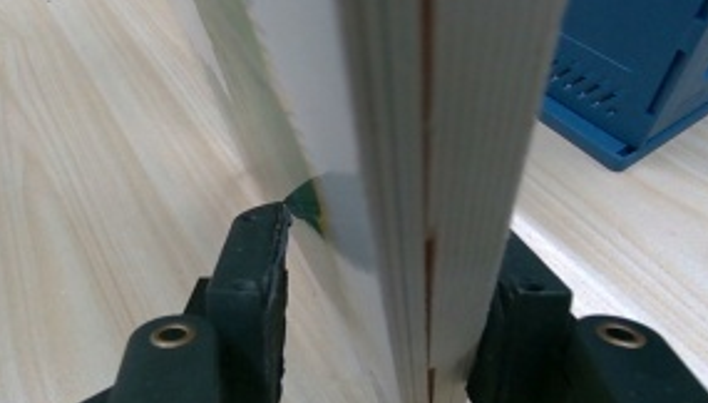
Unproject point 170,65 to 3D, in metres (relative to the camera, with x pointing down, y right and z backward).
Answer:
(-0.065, -0.088, -0.253)

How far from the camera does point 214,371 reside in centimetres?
6.1

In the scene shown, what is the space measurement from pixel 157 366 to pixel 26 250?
155mm

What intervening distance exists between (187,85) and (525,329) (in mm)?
207

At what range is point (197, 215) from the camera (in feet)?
0.634

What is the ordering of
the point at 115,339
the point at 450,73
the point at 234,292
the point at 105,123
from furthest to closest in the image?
the point at 105,123 → the point at 115,339 → the point at 234,292 → the point at 450,73

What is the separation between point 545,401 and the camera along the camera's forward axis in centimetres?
7.9

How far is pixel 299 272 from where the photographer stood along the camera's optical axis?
6.98 inches

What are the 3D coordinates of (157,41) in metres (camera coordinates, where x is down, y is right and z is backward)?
(-0.081, -0.099, -0.267)

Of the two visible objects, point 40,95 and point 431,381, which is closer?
point 431,381

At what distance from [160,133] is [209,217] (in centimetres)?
5.4

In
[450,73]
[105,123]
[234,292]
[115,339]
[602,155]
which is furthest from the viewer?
[105,123]

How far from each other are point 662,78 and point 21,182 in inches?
9.21

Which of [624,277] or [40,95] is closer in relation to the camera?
[624,277]

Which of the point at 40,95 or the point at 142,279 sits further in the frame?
the point at 40,95

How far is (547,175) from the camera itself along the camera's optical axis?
0.664 ft

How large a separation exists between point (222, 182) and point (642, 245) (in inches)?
5.78

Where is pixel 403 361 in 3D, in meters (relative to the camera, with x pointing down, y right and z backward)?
(0.022, 0.007, -0.074)

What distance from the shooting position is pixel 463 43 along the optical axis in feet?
0.134

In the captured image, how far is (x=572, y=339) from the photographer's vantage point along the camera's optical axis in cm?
7.2

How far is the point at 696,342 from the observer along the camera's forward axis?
6.28 inches

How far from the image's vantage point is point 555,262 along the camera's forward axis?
0.178 meters

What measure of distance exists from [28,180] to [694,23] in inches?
9.31
